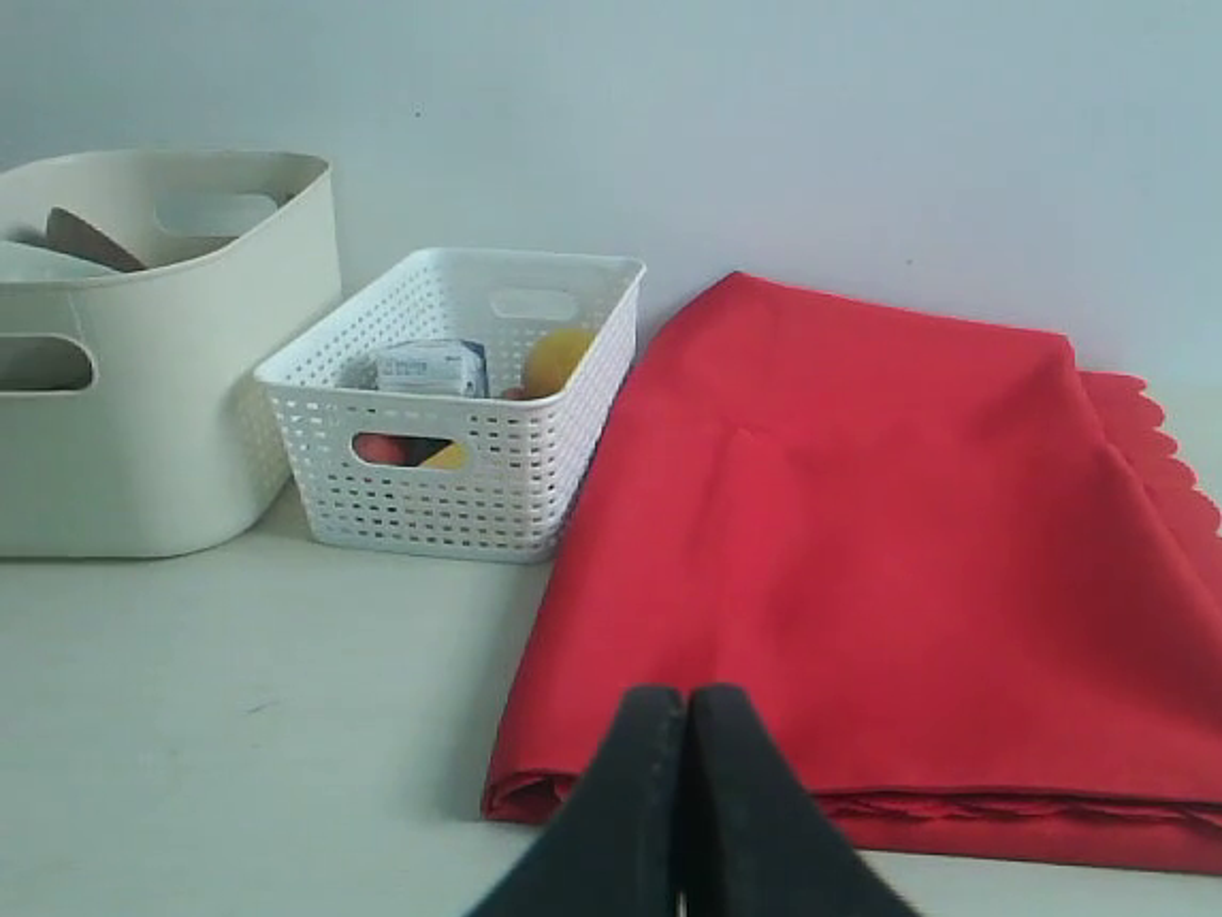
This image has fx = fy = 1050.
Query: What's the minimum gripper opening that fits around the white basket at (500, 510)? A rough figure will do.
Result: 17 cm
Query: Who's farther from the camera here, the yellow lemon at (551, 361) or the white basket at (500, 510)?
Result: The yellow lemon
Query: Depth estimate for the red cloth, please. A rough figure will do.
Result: 52 cm
